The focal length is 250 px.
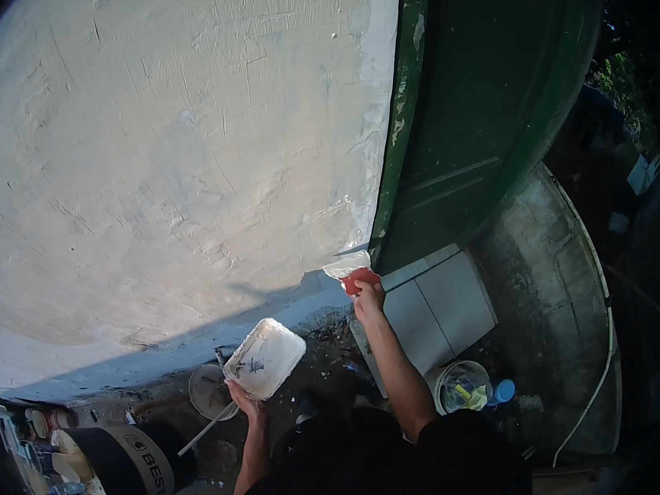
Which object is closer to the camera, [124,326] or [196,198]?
[196,198]

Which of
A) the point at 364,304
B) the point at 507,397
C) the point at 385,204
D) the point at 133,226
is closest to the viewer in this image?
the point at 133,226

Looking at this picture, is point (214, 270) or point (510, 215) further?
point (510, 215)

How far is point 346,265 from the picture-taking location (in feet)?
2.084

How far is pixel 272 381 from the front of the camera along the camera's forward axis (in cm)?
49.1

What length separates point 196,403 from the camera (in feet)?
3.340

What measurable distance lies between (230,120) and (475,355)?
5.865ft

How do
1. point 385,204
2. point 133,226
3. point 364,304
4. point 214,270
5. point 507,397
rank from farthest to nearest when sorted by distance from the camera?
point 507,397 → point 385,204 → point 364,304 → point 214,270 → point 133,226

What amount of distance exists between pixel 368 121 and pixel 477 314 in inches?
63.20

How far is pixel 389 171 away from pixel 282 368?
19.00 inches

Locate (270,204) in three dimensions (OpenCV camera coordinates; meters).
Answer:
(-0.096, -0.069, 0.396)

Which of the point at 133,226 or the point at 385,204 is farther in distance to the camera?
the point at 385,204

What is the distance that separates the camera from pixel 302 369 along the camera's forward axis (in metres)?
1.417

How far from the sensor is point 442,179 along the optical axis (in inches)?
33.28

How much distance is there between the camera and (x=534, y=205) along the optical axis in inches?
37.37

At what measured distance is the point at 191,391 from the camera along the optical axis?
103.7 centimetres

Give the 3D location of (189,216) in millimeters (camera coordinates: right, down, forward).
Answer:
(-207, -46, 329)

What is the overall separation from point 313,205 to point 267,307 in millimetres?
465

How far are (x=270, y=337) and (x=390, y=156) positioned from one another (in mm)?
463

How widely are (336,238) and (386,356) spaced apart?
0.294 meters

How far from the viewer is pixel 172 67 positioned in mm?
157

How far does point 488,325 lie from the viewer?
1.419 m

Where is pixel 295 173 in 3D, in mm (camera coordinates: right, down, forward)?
(-51, -112, 366)
